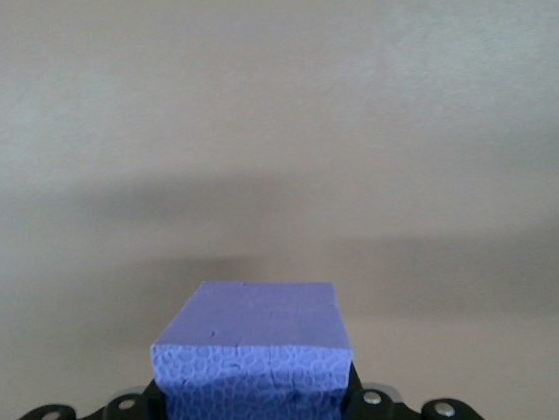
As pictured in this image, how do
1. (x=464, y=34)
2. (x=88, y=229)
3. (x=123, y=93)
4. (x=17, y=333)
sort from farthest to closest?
(x=17, y=333), (x=88, y=229), (x=123, y=93), (x=464, y=34)

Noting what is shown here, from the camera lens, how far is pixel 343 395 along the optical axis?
119mm

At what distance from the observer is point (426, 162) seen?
26.1 cm

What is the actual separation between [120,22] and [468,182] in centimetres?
25.7

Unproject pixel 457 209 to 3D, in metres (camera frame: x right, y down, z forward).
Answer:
(0.124, 0.000, 0.266)

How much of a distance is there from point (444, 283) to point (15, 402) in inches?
14.41

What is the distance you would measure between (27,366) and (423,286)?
1.069ft

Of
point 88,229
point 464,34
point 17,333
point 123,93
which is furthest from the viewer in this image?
point 17,333

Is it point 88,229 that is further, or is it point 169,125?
point 88,229

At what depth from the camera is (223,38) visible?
256 millimetres

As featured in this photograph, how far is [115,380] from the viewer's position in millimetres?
317

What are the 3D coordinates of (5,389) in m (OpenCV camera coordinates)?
(-0.232, 0.152, 0.326)

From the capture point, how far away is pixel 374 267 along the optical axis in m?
0.280

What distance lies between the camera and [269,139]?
0.266 meters

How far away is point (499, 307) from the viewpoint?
27.8 centimetres

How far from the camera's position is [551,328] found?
10.93 inches

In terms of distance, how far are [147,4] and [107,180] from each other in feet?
0.401

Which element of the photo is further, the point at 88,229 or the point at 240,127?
the point at 88,229

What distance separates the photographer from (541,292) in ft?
0.895

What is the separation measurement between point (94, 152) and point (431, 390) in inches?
12.24

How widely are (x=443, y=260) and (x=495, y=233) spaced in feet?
0.131

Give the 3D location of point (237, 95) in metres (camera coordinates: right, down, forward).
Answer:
(-0.028, -0.077, 0.262)
